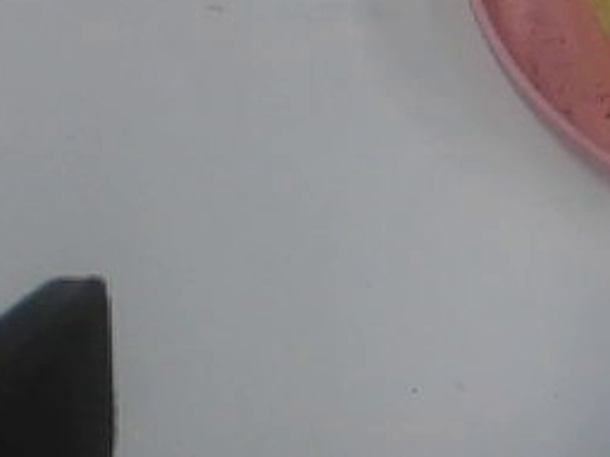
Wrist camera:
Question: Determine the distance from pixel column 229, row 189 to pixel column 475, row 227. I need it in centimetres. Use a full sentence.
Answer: Measured point to point, pixel column 229, row 189 and pixel column 475, row 227 are 7.9 cm apart.

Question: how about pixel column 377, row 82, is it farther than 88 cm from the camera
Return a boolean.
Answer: False

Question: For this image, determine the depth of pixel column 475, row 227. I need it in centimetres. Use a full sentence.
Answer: The picture puts pixel column 475, row 227 at a depth of 37.6 cm.

